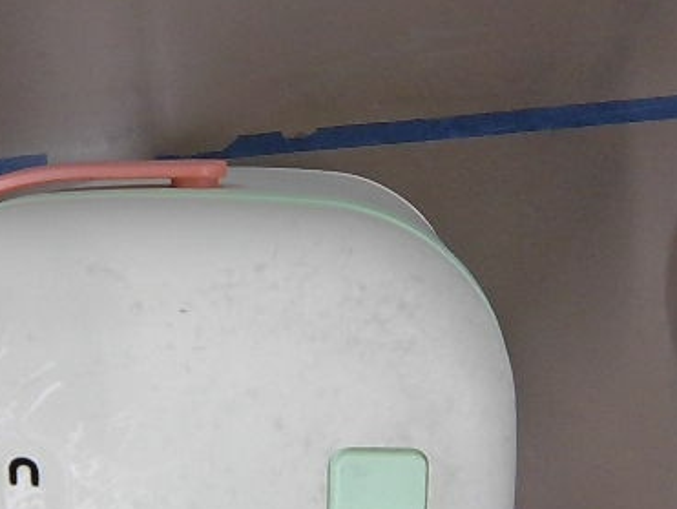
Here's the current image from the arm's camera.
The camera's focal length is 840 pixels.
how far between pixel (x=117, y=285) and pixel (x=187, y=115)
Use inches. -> 7.3 inches
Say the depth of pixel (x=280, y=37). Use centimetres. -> 37.4 centimetres
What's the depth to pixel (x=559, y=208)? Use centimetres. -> 38.5 centimetres
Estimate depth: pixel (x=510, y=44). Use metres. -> 0.372 metres
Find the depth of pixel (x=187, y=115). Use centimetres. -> 38.2 centimetres
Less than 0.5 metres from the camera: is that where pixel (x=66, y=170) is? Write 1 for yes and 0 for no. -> 1
